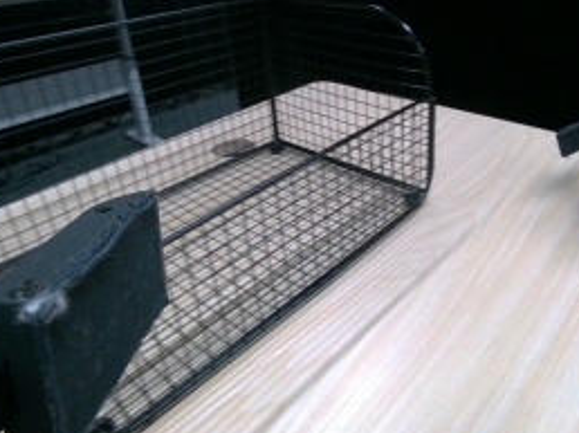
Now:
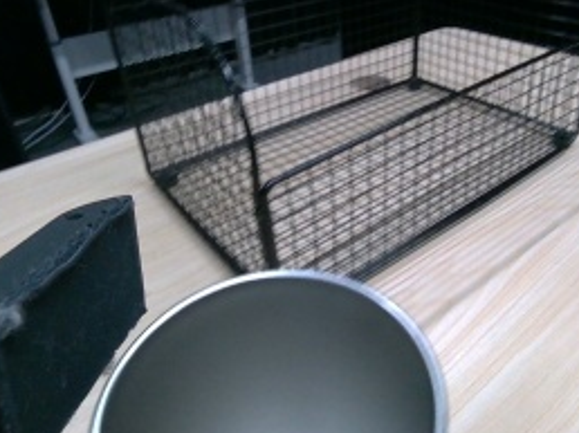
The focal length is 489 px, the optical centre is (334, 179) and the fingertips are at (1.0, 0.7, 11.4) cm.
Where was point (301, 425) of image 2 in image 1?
out of view
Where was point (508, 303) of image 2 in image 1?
[343, 398]
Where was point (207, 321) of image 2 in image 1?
out of view
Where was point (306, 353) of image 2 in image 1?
out of view
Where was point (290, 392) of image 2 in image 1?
out of view
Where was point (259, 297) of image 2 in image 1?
out of view
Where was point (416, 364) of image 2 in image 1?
out of view
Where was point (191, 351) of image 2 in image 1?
out of view
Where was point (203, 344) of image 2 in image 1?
out of view
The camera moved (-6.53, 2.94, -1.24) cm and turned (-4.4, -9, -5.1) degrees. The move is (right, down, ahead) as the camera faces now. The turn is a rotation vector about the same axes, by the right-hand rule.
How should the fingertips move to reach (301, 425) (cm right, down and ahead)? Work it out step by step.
Match in image 1: out of view, so can't triangulate
Estimated depth ≈ 16.2 cm
Right of the camera = (x - centre x) · depth / focal length = (301 - 334) · 16.2 / 489 = -1.1 cm
Down from the camera = (y - centre y) · depth / focal length = (425 - 179) · 16.2 / 489 = 8.1 cm
From the fingertips = (right, down, depth) - fingertips = (-1.1, 8.1, 16.2) - (1.0, 0.7, 11.4) = (-2.1, 7.4, 4.8) cm
If I closed now, would that point be between the fingertips? no
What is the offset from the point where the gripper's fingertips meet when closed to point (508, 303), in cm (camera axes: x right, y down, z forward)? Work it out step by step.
Match in image 1: (343, 398)
Lens distortion: small
With the camera's turn undone = (343, 398) rotated by (4.4, 9, 5.1) degrees = (401, 360)
Parallax in x = 401 - 508 = -107 px
Pixels from centre = 401 - 334 = 67 px
Depth = (focal length · move right - pixels from centre · move ahead) / parallax = (489 · (-6.53) - 67 · (-1.24)) / (-107) = (-3193.17 - (-83.08)) / (-107) = -3110.09 / (-107) = 29.1 cm
Right of the camera = (x - centre x) · depth / focal length = (508 - 334) · 29.1 / 489 = 10.4 cm
Down from the camera = (y - centre y) · depth / focal length = (303 - 179) · 29.1 / 489 = 7.4 cm
From the fingertips = (right, down, depth) - fingertips = (10.4, 7.4, 29.1) - (1.0, 0.7, 11.4) = (9.4, 6.7, 17.7) cm
If I closed now, would that point be between the fingertips? no
